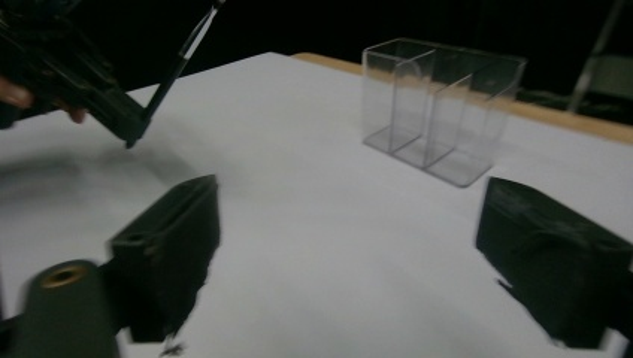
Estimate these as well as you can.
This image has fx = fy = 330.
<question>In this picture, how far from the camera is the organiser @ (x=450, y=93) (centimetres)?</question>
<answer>The organiser @ (x=450, y=93) sits about 26.1cm away.</answer>
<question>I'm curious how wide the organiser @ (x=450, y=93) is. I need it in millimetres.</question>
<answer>Close to 130mm.</answer>
